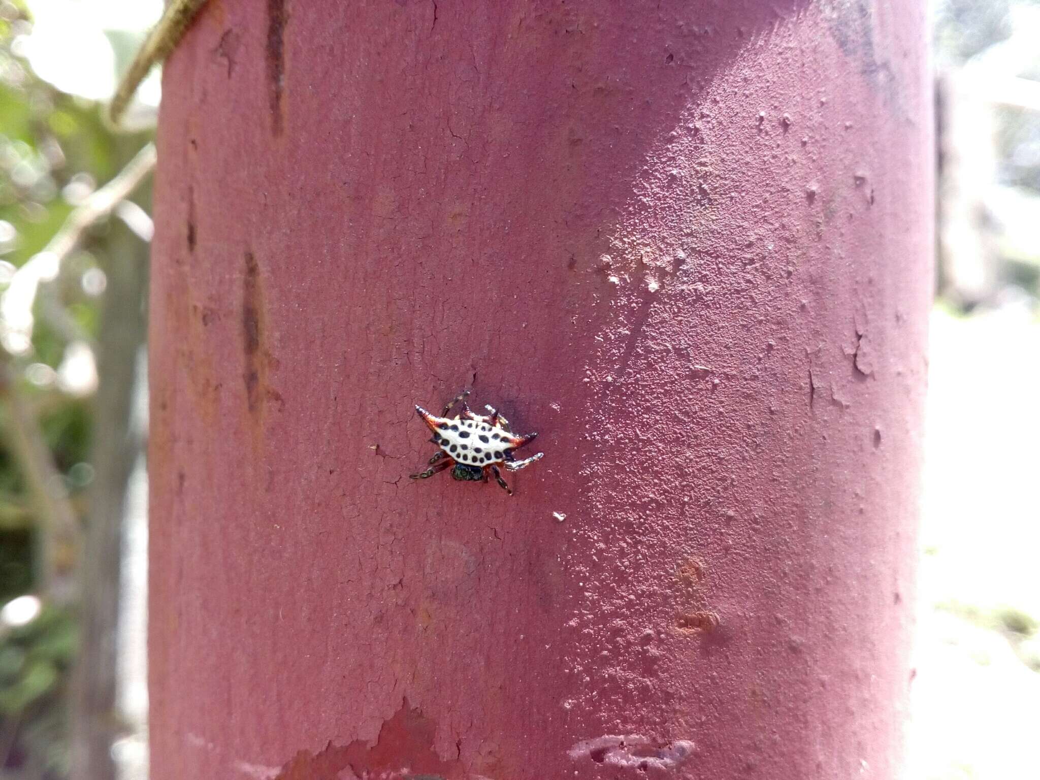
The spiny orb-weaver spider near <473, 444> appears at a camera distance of 8.2 centimeters.
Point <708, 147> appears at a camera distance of 8.3 centimeters.
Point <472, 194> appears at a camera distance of 8.4 centimeters.
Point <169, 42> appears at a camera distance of 10.2 centimeters.
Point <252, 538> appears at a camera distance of 9.3 centimeters.
